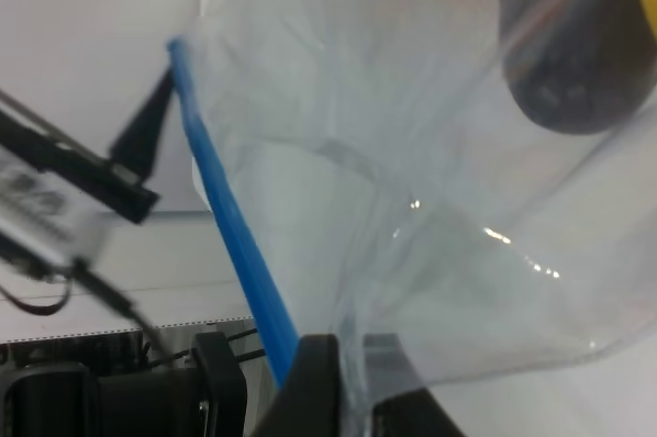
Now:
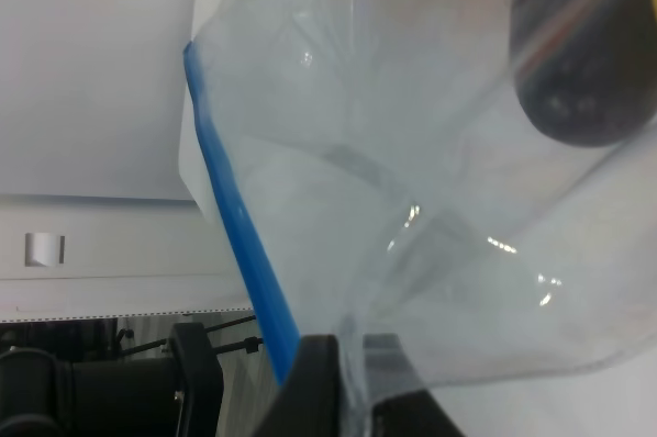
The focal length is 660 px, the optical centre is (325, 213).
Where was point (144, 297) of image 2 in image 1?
[166, 308]
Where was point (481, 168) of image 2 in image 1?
[491, 163]
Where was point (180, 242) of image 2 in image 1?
[199, 252]
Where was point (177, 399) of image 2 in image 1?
[202, 409]
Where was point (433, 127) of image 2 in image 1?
[440, 125]
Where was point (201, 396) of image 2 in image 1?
[225, 405]
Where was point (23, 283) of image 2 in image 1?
[47, 301]
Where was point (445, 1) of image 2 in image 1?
out of view
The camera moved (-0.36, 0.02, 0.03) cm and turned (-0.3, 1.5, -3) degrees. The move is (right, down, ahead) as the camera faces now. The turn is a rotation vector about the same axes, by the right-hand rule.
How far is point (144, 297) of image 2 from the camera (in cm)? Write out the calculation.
In image 1: (166, 308)
Lens distortion: small
With the camera's turn undone = (166, 308) rotated by (0.3, -1.5, 3) degrees = (143, 296)
Parallax in x = 143 - 144 = -1 px, too small to triangulate
Depth ≈ 160.4 cm
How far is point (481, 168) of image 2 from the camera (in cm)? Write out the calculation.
In image 1: (491, 163)
Lens distortion: small
With the camera's turn undone = (491, 163) rotated by (0.3, -1.5, 3) degrees = (475, 168)
Parallax in x = 475 - 481 = -6 px, too small to triangulate
Depth ≈ 33.7 cm
